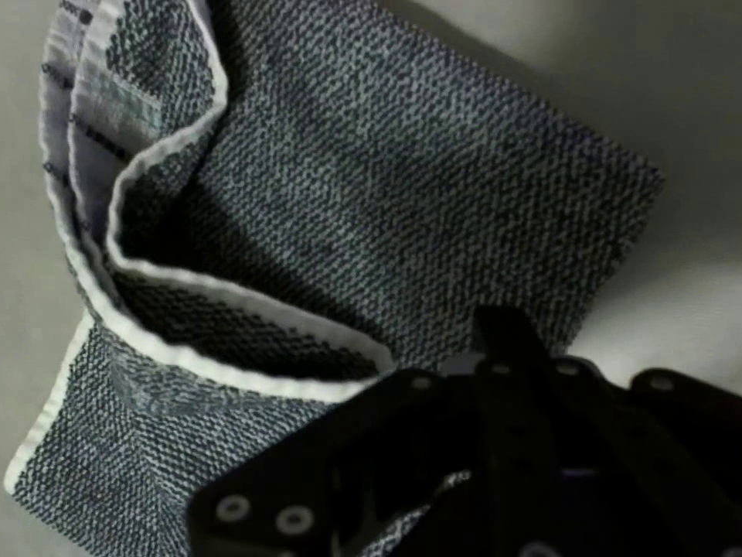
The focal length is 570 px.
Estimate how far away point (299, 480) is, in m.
0.092
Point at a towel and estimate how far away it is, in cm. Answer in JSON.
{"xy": [320, 188], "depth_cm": 20.8}
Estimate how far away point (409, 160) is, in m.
0.200
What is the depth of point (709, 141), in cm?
19.3
